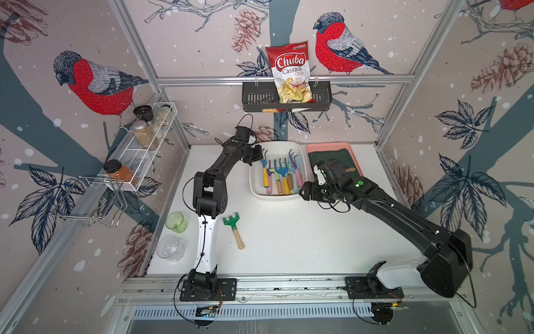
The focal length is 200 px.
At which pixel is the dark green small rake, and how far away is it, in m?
(232, 221), 0.921 m
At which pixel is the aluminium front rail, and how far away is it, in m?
(295, 289), 0.760 m
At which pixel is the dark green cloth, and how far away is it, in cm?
(334, 158), 115.0 cm
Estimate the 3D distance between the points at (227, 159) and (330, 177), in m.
0.348
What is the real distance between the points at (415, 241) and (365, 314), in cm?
42.8
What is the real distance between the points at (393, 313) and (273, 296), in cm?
42.1
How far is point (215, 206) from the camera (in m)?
0.614
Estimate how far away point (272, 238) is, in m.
0.870
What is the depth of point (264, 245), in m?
0.853
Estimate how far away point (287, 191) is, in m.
0.993
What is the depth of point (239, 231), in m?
0.892
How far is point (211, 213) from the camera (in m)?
0.624
